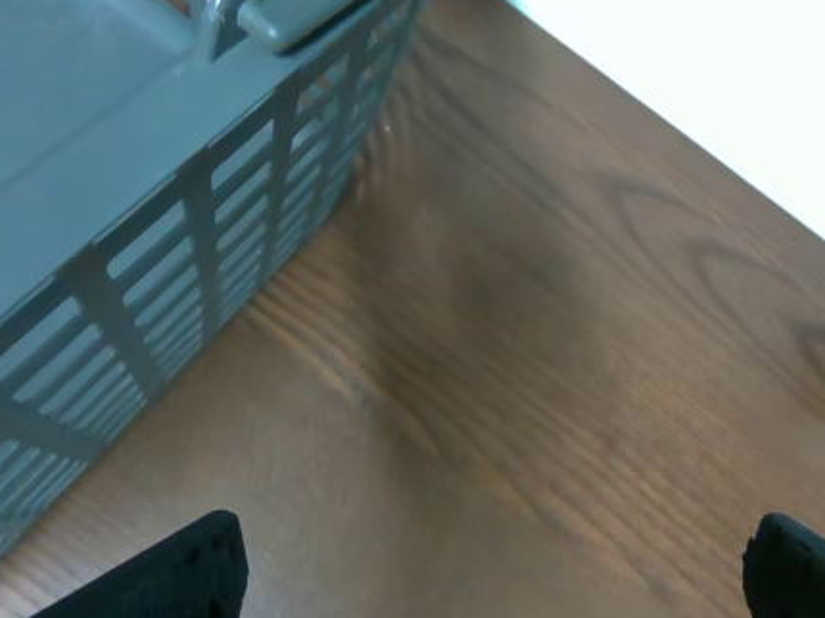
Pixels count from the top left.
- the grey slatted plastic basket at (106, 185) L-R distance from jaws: left by 68 mm
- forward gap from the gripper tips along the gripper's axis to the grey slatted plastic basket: 39 mm
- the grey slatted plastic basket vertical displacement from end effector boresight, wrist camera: up by 46 mm
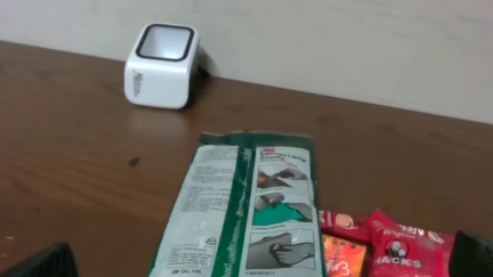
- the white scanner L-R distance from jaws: left by 130 mm
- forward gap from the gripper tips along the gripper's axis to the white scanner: 420 mm
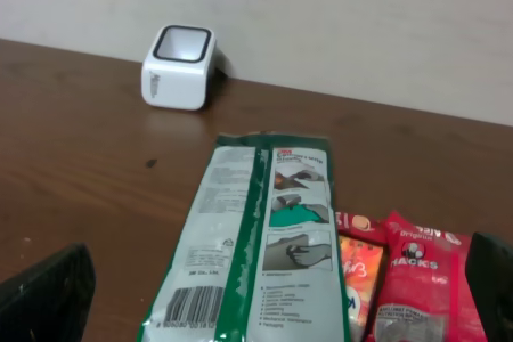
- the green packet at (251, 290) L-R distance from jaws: left by 15 mm
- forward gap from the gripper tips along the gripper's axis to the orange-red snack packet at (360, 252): 152 mm
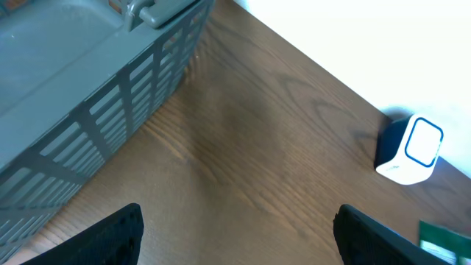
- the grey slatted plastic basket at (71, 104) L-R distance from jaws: left by 73 mm
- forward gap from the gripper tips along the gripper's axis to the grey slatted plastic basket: 29 mm
